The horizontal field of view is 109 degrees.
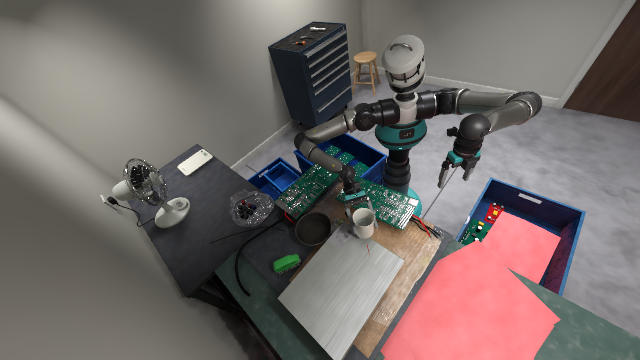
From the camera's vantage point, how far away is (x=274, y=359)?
138.9 centimetres

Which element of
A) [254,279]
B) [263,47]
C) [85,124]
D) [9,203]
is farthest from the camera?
[263,47]

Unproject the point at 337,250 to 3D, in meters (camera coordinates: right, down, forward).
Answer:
(0.070, 0.283, 0.922)

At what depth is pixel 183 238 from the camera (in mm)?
1241

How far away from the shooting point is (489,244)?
1.252 m

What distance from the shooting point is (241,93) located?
7.503 feet

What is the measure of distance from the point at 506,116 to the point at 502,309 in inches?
25.68

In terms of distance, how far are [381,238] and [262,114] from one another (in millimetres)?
2063

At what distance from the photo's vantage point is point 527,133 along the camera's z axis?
2214 mm

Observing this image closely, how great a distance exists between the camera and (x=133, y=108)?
1.711 meters

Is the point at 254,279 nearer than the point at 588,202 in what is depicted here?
Yes

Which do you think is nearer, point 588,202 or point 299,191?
point 299,191

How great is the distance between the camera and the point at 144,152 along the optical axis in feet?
6.176

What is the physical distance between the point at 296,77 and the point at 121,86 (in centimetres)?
139.5

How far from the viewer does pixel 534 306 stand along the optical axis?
2.558ft

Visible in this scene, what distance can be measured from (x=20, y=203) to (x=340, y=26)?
2.501m

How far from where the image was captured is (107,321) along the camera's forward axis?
572 mm

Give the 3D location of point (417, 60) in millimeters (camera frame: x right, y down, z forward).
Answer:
(311, -382, 733)

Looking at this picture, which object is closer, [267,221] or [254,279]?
[254,279]

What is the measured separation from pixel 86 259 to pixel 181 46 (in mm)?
1695

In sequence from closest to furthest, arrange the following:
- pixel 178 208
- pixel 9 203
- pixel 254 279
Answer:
pixel 9 203, pixel 254 279, pixel 178 208

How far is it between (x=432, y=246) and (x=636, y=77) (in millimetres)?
2601

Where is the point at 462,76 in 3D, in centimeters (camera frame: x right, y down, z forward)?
(170.8, -124.0, 275.2)
